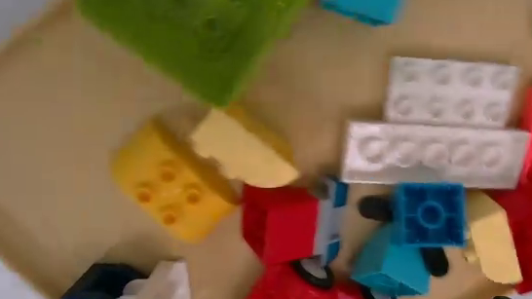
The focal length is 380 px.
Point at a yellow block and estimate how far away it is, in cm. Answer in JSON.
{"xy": [158, 171], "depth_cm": 18.8}
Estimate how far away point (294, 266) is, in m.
0.205
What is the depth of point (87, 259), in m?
0.224
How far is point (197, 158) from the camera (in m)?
0.199
